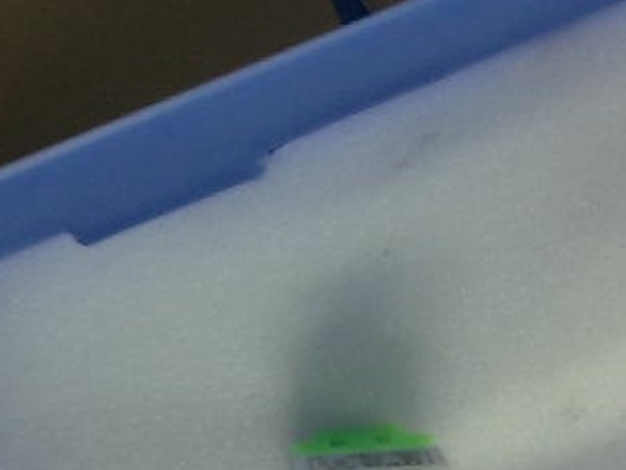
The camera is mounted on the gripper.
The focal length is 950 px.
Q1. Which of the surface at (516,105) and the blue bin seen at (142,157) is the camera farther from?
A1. surface at (516,105)

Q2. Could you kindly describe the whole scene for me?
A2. The camera looks closely at a pale, slightly textured surface bordered by a raised blue edge, which looks like the inside of a container. A dark brownish area lies beyond the edge at the top left. A bright green and grey piece, probably part of the gripper, pokes in at the bottom, with a soft dark shadow above it.

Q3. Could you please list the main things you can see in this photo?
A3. Blue container edge, whitish padding, green-tipped gripper part

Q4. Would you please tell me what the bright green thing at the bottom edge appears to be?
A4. Probably the gripper's fingertip

